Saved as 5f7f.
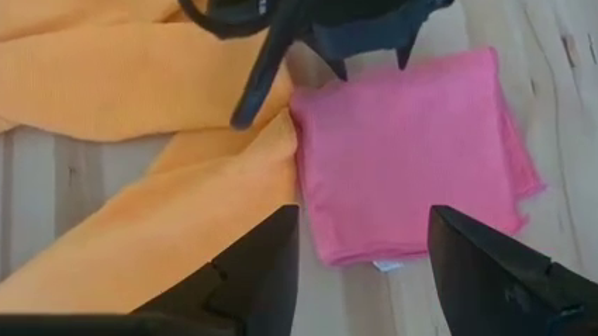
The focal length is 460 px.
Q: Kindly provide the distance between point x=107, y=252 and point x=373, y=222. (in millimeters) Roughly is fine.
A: approx. 193 mm
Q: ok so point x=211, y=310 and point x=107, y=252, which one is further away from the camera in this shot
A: point x=107, y=252
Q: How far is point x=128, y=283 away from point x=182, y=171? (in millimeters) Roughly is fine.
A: approx. 88 mm
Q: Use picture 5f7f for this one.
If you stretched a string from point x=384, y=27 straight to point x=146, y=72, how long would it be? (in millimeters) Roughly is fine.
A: approx. 224 mm
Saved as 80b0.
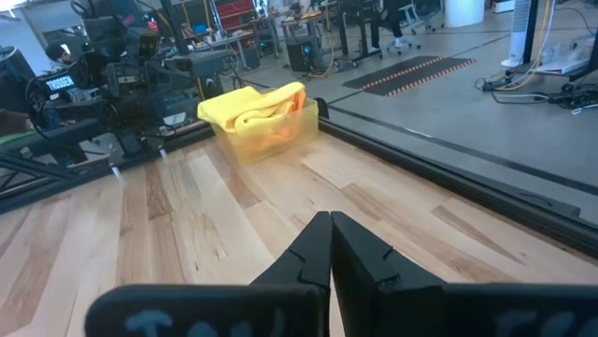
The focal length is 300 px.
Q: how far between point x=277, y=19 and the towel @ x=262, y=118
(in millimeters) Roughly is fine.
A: approx. 4904 mm
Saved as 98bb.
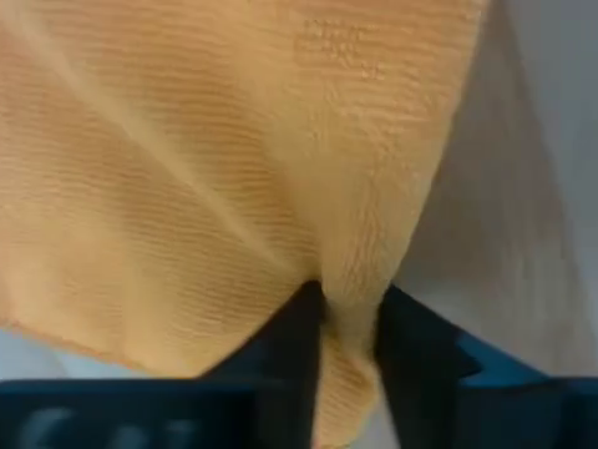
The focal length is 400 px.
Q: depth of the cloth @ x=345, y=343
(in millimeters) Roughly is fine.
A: approx. 99 mm
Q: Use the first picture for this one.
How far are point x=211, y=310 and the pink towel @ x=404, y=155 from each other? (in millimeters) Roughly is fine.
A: approx. 315 mm
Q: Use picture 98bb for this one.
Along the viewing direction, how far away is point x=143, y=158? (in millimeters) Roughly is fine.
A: approx. 102 mm
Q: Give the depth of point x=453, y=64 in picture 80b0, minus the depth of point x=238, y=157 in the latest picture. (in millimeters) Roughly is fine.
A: 3554 mm
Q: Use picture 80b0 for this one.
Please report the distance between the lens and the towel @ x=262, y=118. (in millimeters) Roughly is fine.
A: approx. 559 mm
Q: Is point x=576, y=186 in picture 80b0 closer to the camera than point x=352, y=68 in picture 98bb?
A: no
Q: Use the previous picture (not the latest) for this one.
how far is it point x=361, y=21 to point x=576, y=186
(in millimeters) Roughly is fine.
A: approx. 3812 mm
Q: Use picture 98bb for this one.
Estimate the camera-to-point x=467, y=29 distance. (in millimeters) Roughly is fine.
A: approx. 76 mm
